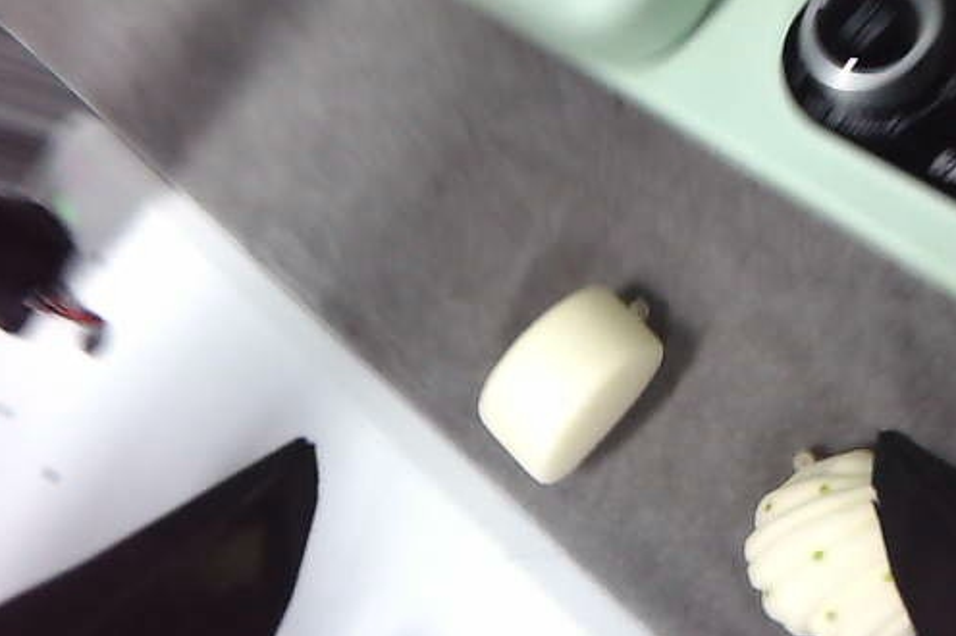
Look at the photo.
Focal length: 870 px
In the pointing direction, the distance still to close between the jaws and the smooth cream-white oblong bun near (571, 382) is 14 cm.
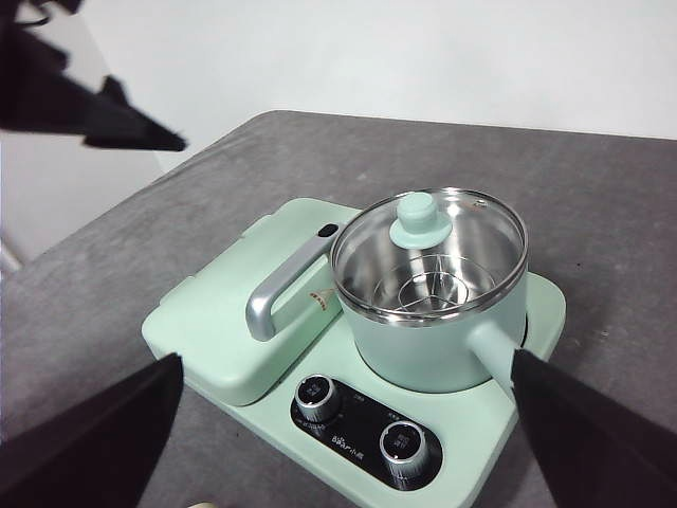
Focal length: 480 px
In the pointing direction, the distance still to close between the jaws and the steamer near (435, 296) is 25 cm.
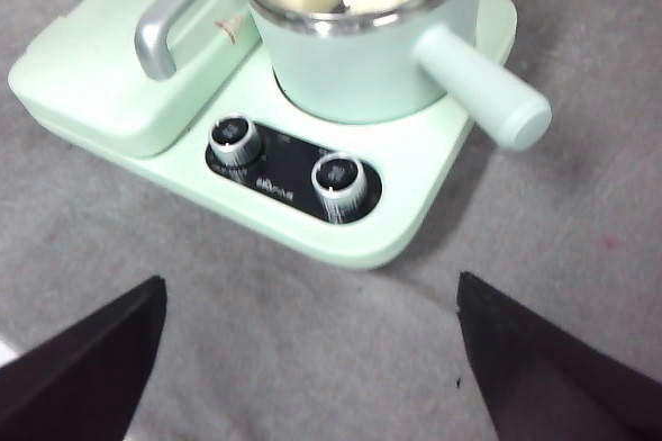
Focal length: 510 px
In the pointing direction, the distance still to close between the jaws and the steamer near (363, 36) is 19 cm.
